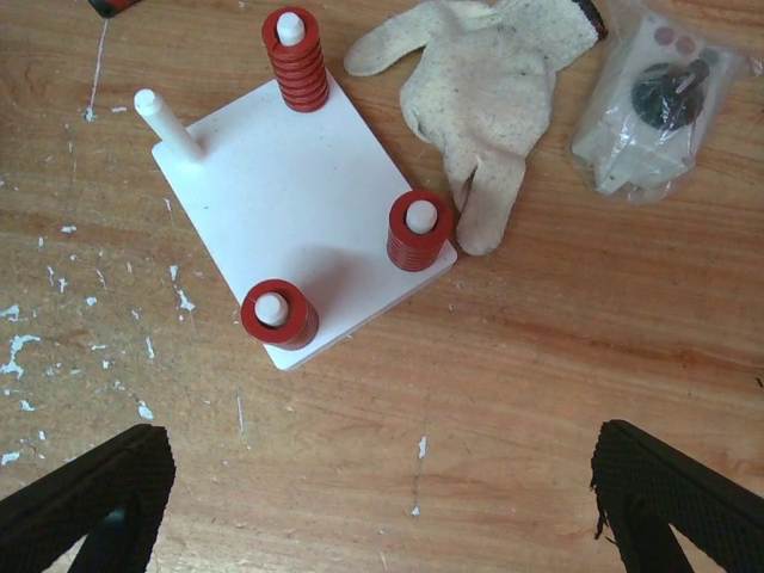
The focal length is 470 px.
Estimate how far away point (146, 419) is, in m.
0.261
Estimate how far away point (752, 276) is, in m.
0.280
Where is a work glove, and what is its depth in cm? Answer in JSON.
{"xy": [475, 98], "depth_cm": 27.4}
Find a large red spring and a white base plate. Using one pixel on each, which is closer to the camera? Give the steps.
Large red spring: pixel (299, 65), depth ≈ 24.3 cm
White base plate: pixel (290, 193), depth ≈ 27.4 cm
Comparison: 24.3 < 27.4
Closer to the camera: large red spring
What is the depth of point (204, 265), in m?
0.280
